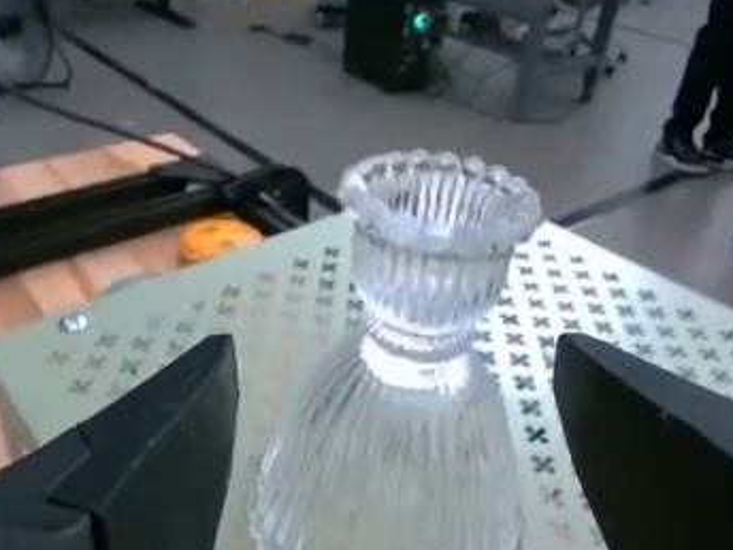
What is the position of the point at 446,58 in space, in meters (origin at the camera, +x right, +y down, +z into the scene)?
(0.399, -1.089, 3.465)

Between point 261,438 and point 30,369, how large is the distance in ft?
0.244

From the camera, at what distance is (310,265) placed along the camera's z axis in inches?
10.59

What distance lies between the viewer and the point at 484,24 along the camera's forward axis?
3513mm

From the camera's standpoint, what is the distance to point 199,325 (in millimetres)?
231

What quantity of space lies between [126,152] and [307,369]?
20.86 inches

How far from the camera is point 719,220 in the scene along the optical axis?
2.524 m

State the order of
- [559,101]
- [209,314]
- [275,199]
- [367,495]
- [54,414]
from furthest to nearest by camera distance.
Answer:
[559,101] > [275,199] > [209,314] > [54,414] > [367,495]

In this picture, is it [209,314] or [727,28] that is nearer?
[209,314]

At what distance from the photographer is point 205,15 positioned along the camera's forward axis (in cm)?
427.8

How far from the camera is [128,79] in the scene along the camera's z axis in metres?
3.226

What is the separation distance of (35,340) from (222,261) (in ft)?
0.242

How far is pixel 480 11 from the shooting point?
3470mm

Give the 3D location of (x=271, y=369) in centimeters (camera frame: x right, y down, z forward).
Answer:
(-3.0, 2.9, 21.6)

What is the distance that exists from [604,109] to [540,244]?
334.7 centimetres

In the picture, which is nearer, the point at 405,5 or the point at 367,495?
the point at 367,495

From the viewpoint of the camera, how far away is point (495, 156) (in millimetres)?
2827

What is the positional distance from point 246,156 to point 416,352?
2602 millimetres

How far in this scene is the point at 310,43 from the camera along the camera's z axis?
3.915 metres

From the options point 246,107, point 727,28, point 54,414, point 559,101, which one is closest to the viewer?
point 54,414

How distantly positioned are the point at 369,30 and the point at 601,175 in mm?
1338

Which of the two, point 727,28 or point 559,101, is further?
point 559,101

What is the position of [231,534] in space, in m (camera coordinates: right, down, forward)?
(-0.032, 0.062, 0.166)
